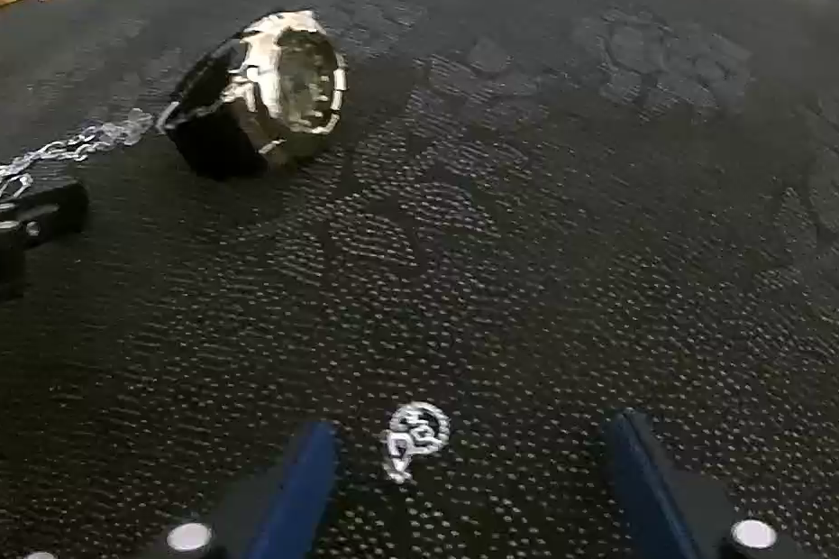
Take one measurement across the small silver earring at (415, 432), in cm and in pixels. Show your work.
Actual span ≈ 1.9 cm
Edge pixels: (383, 467), (439, 408)
Apparent span = √((439 − 383)² + (467 − 408)²) = 81 px
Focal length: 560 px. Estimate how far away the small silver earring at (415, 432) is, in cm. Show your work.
Depth = focal length × actual span ÷ apparent span = 560 × 1.9 ÷ 81 = 13.1 cm
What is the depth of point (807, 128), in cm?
20.2
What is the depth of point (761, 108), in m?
0.21
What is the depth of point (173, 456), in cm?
12.1
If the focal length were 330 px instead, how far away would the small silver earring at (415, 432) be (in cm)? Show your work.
Depth = focal length × actual span ÷ apparent span = 330 × 1.9 ÷ 81 = 7.7 cm
